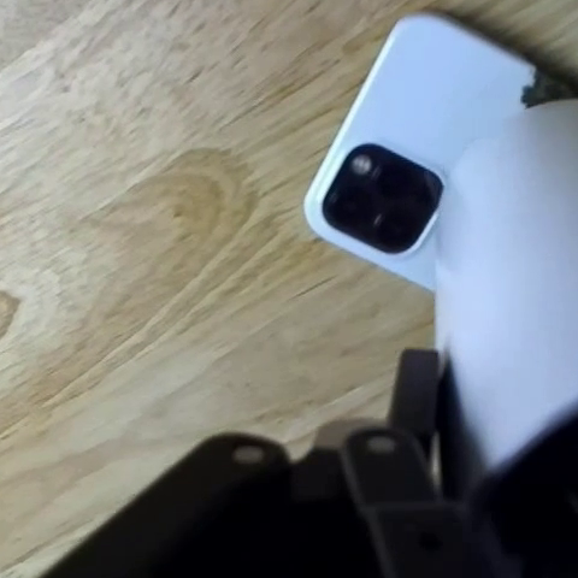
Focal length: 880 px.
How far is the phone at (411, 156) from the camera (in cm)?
25.7
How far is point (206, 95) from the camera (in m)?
0.264
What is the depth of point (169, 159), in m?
0.275
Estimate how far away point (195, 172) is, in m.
0.276
